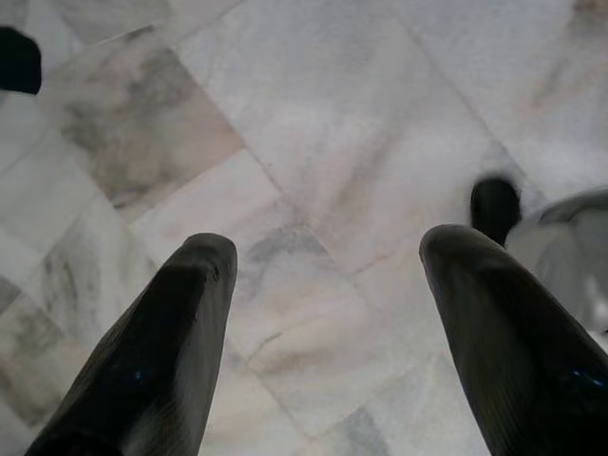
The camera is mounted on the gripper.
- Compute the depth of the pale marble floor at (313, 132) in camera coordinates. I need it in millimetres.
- about 641 millimetres
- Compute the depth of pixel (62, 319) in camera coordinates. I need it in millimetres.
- about 862 millimetres
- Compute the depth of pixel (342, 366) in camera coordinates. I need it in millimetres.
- about 679 millimetres
